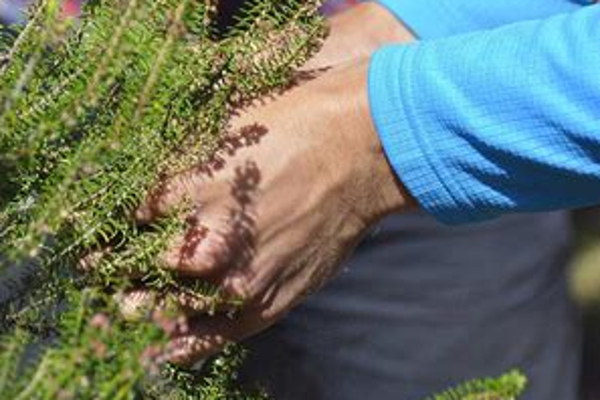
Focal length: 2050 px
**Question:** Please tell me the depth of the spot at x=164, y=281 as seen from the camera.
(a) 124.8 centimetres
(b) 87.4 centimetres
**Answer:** b

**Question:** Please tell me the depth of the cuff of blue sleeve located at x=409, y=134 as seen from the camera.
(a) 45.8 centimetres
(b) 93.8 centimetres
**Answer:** b

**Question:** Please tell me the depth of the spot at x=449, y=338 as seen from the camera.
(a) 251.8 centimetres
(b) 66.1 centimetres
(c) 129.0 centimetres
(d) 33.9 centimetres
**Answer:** c

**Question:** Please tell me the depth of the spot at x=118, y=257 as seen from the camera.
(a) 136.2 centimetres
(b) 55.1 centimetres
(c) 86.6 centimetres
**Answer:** c

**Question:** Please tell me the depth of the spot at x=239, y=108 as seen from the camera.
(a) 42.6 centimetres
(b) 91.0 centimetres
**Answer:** b

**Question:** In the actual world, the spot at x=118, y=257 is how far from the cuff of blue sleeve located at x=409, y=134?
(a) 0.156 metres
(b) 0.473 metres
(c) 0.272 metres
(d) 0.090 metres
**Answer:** a

